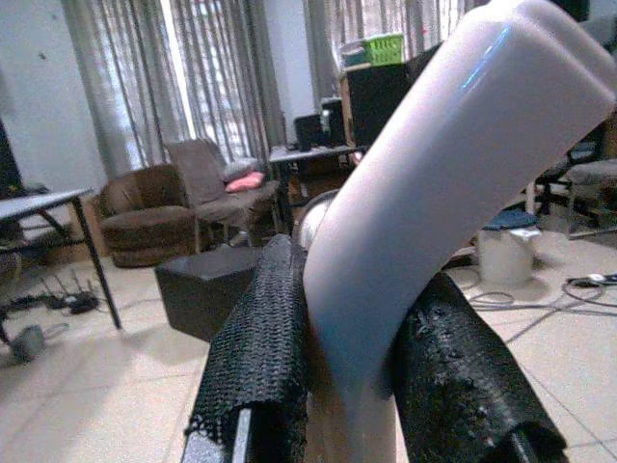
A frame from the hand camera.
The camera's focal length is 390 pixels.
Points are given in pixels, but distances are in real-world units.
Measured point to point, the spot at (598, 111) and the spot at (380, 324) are 49 mm apart.
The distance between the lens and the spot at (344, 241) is 67 mm.
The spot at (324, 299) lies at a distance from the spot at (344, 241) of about 11 mm.
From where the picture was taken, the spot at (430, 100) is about 62 mm away.
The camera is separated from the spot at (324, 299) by 69 mm.
